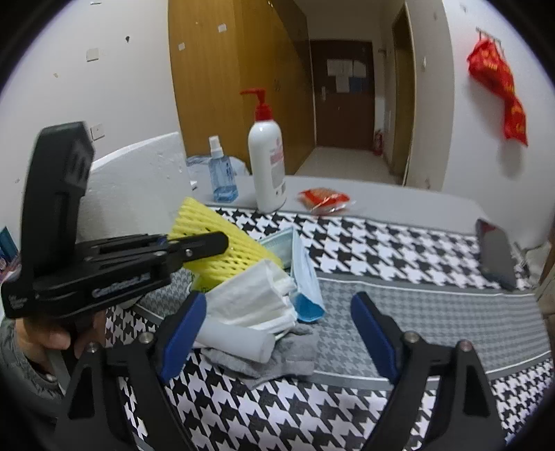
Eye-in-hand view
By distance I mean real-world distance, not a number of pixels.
Prompt: Now find how far the spot at pixel column 162, row 118 is from the spot at pixel column 242, row 140.
Response: roughly 0.648 metres

Prompt: depth of the spot at pixel column 168, row 222
Response: roughly 0.242 metres

Prompt: Looking at this photo, what's the depth of the spot at pixel column 162, row 118?
Response: roughly 1.199 metres

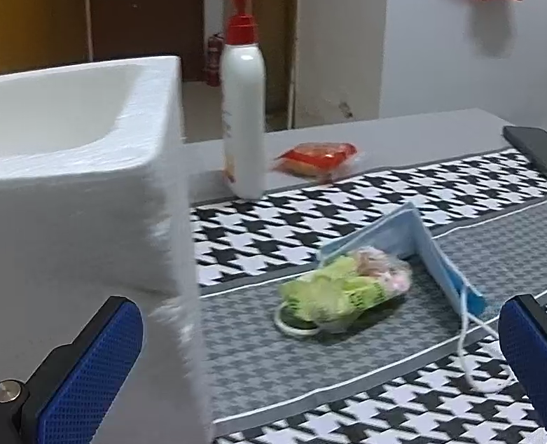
Prompt: Now find how far the spot at pixel column 146, row 302 is from the spot at pixel column 151, row 22.
Response: roughly 3.838 metres

Prompt: depth of the spot at pixel column 151, row 22
Response: roughly 3.389 metres

Prompt: Looking at this photo, what's the depth of the spot at pixel column 87, row 190?
Response: roughly 0.113 metres

